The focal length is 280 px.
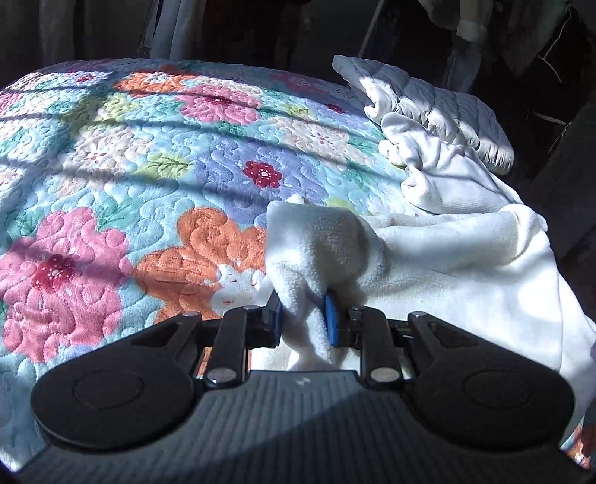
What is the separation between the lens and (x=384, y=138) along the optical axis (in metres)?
0.527

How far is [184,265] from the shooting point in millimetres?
220

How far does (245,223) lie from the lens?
270 millimetres

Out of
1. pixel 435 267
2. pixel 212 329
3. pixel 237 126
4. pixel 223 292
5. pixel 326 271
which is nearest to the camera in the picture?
pixel 212 329

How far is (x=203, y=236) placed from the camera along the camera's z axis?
0.244m

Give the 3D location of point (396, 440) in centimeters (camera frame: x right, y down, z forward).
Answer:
(1.8, 4.1, 4.0)

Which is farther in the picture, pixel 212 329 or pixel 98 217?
pixel 98 217

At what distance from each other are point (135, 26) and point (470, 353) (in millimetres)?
1303

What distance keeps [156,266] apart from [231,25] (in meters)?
0.881

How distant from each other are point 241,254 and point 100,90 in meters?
0.468

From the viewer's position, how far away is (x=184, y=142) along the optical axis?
12.88 inches

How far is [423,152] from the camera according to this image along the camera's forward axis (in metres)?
0.443

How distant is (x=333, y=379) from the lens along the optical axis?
0.197 ft

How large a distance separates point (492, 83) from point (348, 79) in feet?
3.141

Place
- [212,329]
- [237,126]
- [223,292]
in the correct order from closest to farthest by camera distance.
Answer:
[212,329] < [223,292] < [237,126]

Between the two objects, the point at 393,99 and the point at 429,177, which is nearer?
the point at 429,177

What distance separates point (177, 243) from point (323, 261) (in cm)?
15.2

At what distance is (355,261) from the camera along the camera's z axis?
0.492 ft

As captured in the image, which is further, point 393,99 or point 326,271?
point 393,99

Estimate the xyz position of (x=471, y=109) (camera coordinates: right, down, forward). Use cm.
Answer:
(50.5, -36.0, 65.3)

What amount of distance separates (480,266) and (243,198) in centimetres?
23.6

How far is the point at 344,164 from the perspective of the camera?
404mm

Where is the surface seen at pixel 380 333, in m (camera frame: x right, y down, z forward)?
(0.025, 0.032, 0.081)
